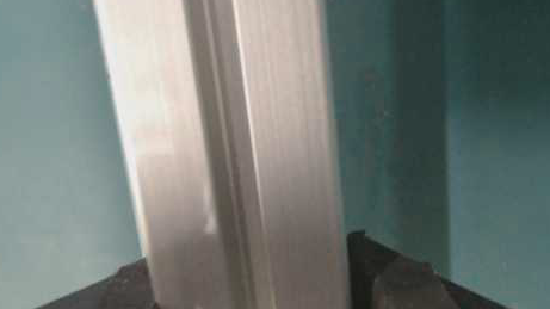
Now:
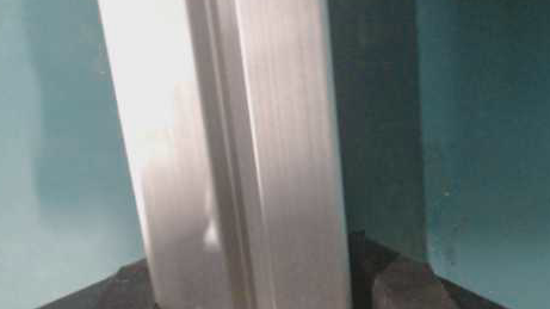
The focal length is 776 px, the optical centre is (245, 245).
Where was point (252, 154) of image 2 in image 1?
moved
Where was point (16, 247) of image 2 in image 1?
[1, 164]
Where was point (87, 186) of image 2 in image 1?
[63, 108]
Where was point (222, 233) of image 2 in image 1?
moved
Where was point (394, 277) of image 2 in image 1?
on the gripper
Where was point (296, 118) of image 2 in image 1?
moved
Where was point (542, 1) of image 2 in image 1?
out of view
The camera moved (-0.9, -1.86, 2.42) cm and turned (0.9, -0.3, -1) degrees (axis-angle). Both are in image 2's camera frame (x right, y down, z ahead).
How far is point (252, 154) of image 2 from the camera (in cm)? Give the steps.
In image 1: it moved, so can't triangulate
Depth by eye: about 10.8 cm
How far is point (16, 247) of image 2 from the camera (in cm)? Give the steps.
In image 1: (1, 164)
Lens distortion: small
With the camera's turn undone = (1, 164) rotated by (-0.9, 0.3, 1) degrees = (7, 172)
Shift in y = 172 - 247 = -75 px
Pixels from centre = 172 - 245 = -73 px
Depth = (focal length * move down - pixels from centre * move ahead) / shift = (776 * (-1.86) - (-73) * 2.42) / (-75) = (-1443.36 - (-176.66)) / (-75) = -1266.7 / (-75) = 16.9 cm
